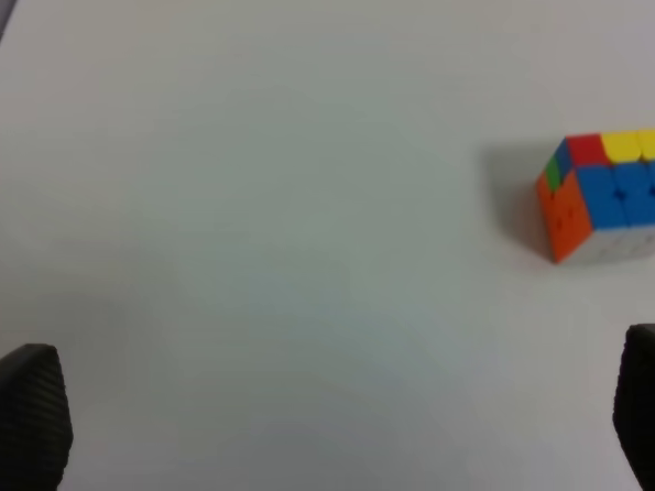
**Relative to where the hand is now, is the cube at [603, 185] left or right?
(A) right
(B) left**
A

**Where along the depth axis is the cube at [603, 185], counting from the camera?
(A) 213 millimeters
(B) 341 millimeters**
B

